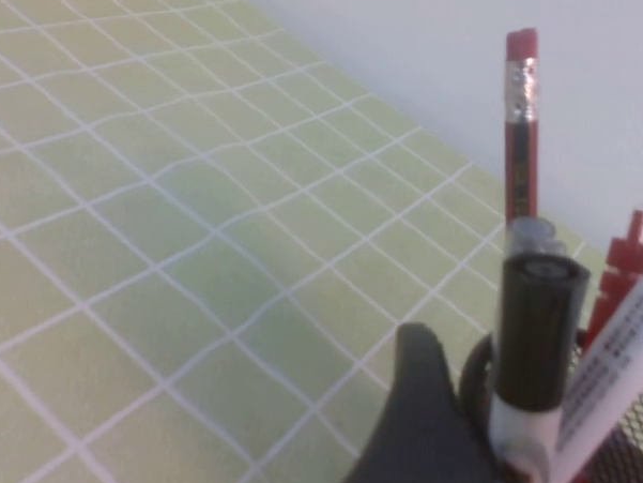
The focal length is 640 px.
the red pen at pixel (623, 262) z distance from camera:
19.4 cm
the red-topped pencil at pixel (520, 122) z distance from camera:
14.9 cm
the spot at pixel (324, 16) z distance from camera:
52.8 cm
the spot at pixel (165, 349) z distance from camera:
26.5 cm
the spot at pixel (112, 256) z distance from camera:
29.4 cm
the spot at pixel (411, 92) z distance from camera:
50.5 cm
